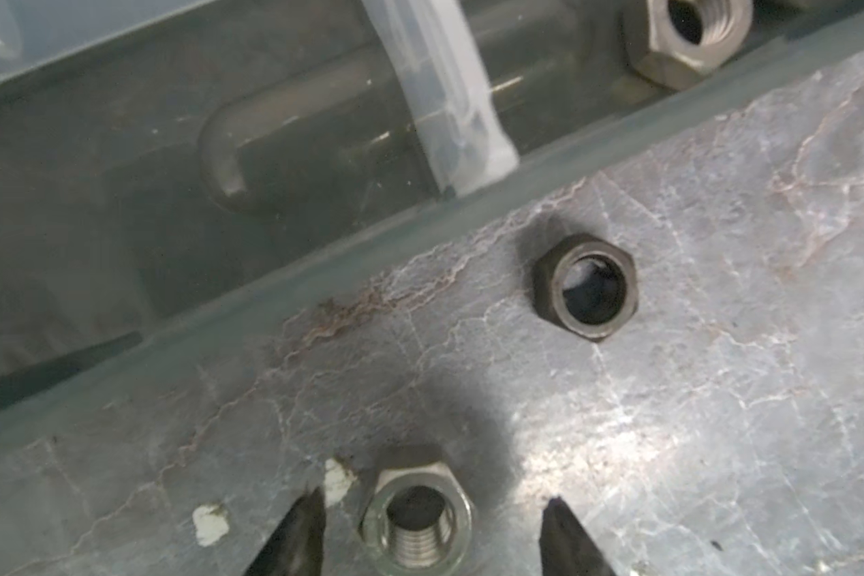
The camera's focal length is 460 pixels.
<question>In this photo, is the box seen at column 103, row 207 on the left or the right side of the gripper?
A. left B. right</question>
<answer>A</answer>
<question>In the frame, is the silver nut seen at column 418, row 526 to the right or to the left of the box seen at column 103, row 207?
A. left B. right</question>
<answer>B</answer>
<question>In this photo, would you say the silver nut seen at column 418, row 526 is down or up from the box seen at column 103, row 207?
A. up B. down</question>
<answer>B</answer>
